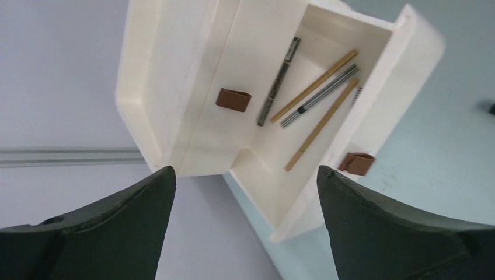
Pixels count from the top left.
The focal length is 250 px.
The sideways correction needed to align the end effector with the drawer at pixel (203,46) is four centimetres to the left.
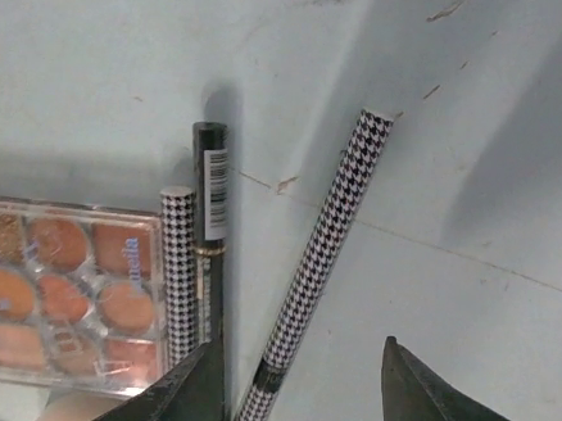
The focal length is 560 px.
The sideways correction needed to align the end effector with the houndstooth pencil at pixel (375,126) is two centimetres to the right.
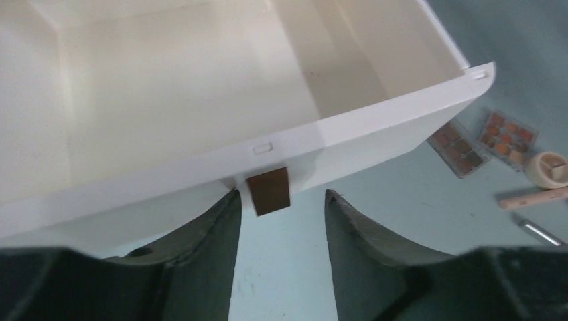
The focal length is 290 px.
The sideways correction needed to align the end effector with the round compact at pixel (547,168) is thirty-four centimetres to the right.
